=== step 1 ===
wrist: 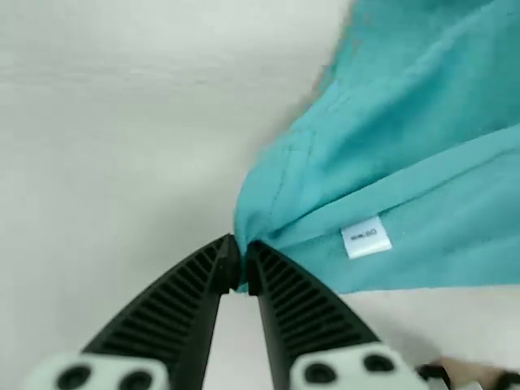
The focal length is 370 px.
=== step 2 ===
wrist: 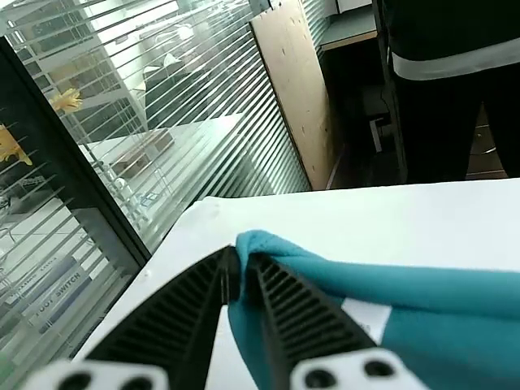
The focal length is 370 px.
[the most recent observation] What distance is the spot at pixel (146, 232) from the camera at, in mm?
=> 864 mm
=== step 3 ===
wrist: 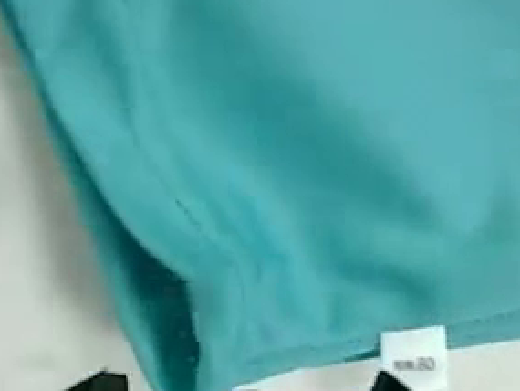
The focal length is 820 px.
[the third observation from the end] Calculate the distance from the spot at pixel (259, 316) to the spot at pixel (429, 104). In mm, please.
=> 187 mm
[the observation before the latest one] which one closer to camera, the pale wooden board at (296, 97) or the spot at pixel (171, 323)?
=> The spot at pixel (171, 323)
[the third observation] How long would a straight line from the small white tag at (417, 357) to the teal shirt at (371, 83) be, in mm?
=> 65 mm
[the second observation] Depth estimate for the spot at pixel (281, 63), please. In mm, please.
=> 1491 mm
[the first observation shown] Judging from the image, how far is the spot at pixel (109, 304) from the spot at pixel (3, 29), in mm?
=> 219 mm
